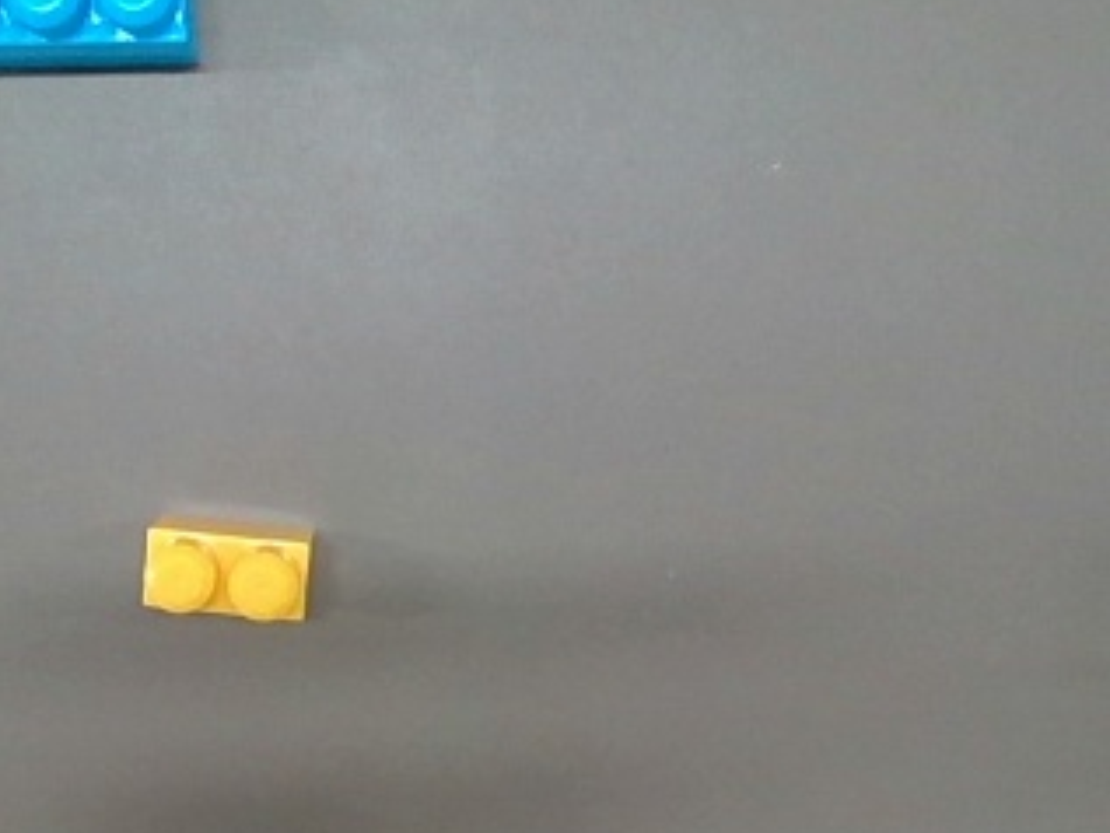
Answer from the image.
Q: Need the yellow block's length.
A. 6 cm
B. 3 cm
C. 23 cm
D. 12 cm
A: A
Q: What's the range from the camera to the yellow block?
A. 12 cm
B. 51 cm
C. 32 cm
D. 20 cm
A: B
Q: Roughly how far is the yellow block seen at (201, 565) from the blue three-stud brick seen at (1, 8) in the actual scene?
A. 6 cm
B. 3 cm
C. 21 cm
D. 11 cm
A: C
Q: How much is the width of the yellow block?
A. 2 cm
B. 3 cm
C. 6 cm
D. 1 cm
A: B
